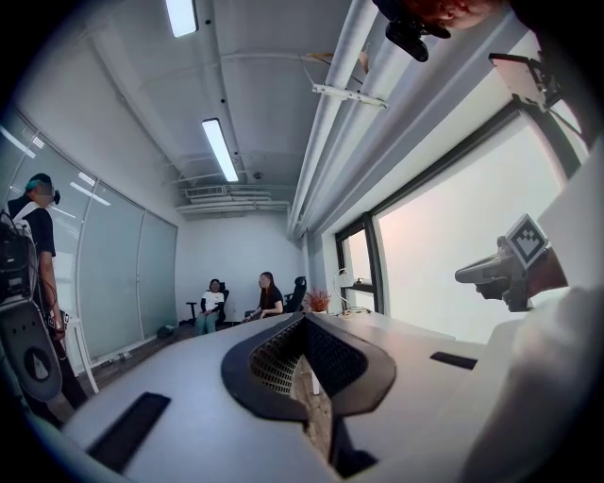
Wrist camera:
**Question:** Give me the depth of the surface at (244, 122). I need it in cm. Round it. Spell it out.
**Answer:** One hundred sixty-one centimetres

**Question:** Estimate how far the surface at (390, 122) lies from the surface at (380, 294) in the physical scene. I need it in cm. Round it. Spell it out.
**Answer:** One hundred fifty-seven centimetres

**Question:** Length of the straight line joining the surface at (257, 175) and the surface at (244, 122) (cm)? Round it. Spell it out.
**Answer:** Ninety-five centimetres

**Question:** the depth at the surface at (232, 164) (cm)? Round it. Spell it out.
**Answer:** One hundred eighty-eight centimetres

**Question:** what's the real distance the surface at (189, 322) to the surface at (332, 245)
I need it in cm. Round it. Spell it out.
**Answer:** Three hundred forty-five centimetres

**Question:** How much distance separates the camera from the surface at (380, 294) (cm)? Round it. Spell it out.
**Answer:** One hundred forty centimetres

